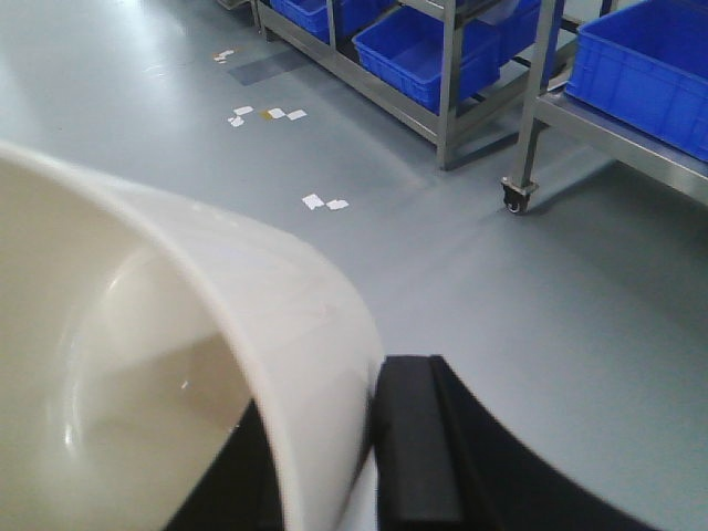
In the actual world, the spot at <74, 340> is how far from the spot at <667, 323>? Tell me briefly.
Estimated: 1.38 m.
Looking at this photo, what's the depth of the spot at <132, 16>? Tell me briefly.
2.89 m.
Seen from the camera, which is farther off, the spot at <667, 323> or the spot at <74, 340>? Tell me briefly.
That would be the spot at <667, 323>.
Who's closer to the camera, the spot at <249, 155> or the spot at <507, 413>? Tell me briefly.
the spot at <507, 413>
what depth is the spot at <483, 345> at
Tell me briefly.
About 1.27 m from the camera.
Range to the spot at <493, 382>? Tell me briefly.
Its depth is about 1.20 m.
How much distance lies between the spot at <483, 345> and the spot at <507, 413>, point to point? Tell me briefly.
Somewhere around 0.17 m.
